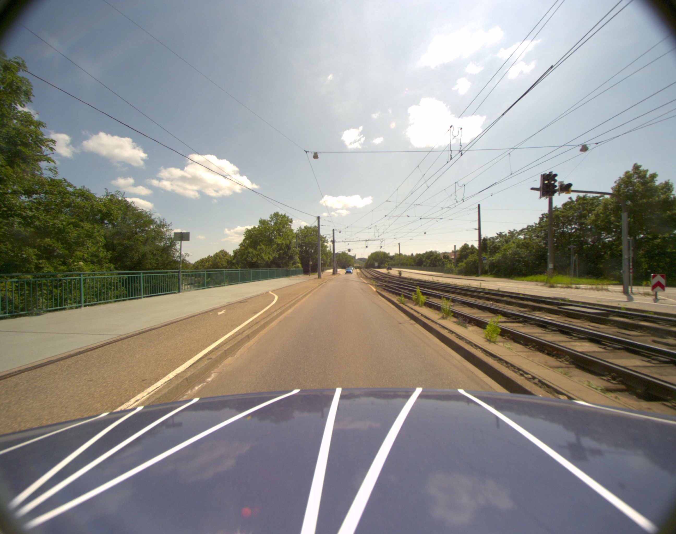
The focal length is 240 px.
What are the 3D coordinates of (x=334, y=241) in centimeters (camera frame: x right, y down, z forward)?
(-116, -631, 5373)

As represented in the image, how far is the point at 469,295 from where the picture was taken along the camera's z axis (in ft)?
40.7

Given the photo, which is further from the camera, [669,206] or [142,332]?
[669,206]

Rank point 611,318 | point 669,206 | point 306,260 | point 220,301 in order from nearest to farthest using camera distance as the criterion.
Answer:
point 611,318, point 220,301, point 669,206, point 306,260

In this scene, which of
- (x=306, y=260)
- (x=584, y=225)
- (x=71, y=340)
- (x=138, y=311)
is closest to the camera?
(x=71, y=340)

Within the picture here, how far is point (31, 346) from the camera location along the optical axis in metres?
5.14

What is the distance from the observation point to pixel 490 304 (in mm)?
10319

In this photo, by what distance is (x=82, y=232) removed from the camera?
10126 millimetres

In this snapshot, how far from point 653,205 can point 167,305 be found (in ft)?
133

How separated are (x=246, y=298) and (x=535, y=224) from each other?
44282 millimetres

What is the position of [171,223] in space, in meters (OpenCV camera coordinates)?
(-29.63, -8.19, 41.88)

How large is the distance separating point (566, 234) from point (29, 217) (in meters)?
49.0

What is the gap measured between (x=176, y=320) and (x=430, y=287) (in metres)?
16.0

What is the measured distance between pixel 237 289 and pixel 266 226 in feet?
125

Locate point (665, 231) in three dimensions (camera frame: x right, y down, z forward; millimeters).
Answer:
(31651, -3730, 23066)

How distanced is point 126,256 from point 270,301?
3527cm

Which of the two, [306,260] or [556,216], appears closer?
[556,216]

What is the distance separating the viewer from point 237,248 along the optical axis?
71.3m

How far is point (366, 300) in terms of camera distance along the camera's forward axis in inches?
473

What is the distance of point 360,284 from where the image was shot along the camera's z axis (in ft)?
71.1

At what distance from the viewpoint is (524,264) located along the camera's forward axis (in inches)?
1323

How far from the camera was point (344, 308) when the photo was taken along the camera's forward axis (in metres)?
9.63

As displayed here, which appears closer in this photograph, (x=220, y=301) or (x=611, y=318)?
(x=611, y=318)
